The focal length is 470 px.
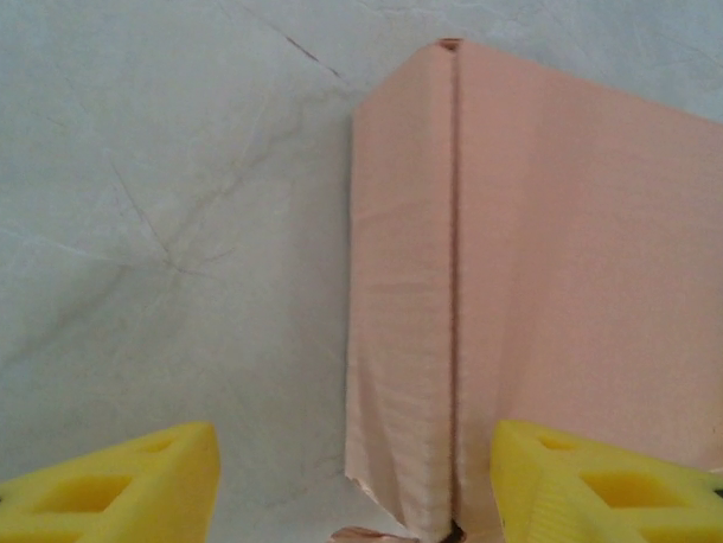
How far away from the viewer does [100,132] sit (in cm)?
10.3

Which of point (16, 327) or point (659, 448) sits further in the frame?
point (659, 448)

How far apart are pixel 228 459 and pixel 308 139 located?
0.280 ft

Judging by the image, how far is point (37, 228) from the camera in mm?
97

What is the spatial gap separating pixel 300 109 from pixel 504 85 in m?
0.054

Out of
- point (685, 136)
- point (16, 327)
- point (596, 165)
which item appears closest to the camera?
point (16, 327)

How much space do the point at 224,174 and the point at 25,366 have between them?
0.199 feet

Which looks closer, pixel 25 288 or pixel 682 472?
pixel 682 472

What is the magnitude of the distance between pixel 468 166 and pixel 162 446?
0.079 m

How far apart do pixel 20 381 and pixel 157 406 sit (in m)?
0.028

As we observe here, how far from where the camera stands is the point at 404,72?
104mm

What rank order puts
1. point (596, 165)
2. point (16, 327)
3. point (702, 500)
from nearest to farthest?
1. point (702, 500)
2. point (16, 327)
3. point (596, 165)

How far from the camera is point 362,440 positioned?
11.3 centimetres

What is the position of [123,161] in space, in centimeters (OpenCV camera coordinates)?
(-5.5, -2.5, 10.5)

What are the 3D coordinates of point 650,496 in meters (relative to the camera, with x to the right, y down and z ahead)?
(0.043, 0.033, 0.069)

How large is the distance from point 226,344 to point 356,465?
4.4 centimetres

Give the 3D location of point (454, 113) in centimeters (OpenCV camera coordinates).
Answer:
(2.0, -3.3, 9.9)

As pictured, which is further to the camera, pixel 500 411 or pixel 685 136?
pixel 685 136

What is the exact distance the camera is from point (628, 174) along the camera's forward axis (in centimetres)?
12.5

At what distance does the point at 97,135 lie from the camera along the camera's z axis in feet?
0.338

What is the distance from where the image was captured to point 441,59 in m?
0.097

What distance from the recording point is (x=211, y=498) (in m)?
0.089

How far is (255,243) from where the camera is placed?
0.389 ft
